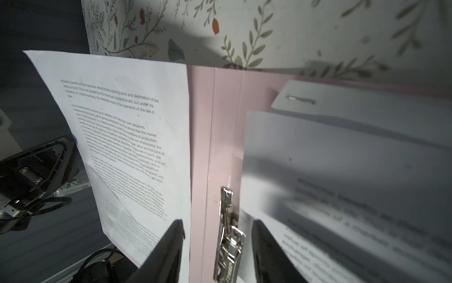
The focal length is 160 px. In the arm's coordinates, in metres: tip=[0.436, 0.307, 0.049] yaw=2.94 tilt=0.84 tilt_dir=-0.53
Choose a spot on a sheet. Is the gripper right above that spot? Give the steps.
Sheet: at (121, 99)
Going straight down, the gripper lands at: (243, 207)
Error right in the picture ≈ -0.123 m
Error up in the picture ≈ 0.070 m
Picture right, in the arm's axes = (cos(yaw), sin(yaw)) = (cos(2.94), sin(2.94)) = (-0.980, 0.200)
Picture up, in the arm's axes = (-sin(yaw), cos(yaw)) = (-0.200, -0.980)
Move = error right × picture right + error up × picture up = -0.123 × (-0.980, 0.200) + 0.070 × (-0.200, -0.980) = (0.107, -0.093) m
Goal = tip + move = (0.436, 0.307) + (0.107, -0.093) = (0.543, 0.214) m
Distance to move = √(0.107² + (-0.093)²) = 0.142 m
Lined up (within 0.02 m)? 0.142 ≥ 0.02, so no
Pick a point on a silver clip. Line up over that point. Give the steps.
Silver clip: at (231, 237)
Going straight down, the gripper lands at: (243, 207)
Error right in the picture ≈ -0.011 m
Error up in the picture ≈ -0.031 m
Picture right, in the arm's axes = (cos(yaw), sin(yaw)) = (cos(2.94), sin(2.94)) = (-0.980, 0.200)
Picture up, in the arm's axes = (-sin(yaw), cos(yaw)) = (-0.200, -0.980)
Move = error right × picture right + error up × picture up = -0.011 × (-0.980, 0.200) + (-0.031) × (-0.200, -0.980) = (0.017, 0.028) m
Goal = tip + move = (0.436, 0.307) + (0.017, 0.028) = (0.453, 0.335) m
Distance to move = √(0.017² + 0.028²) = 0.033 m
Already lined up (within 0.02 m)? 0.033 ≥ 0.02, so no
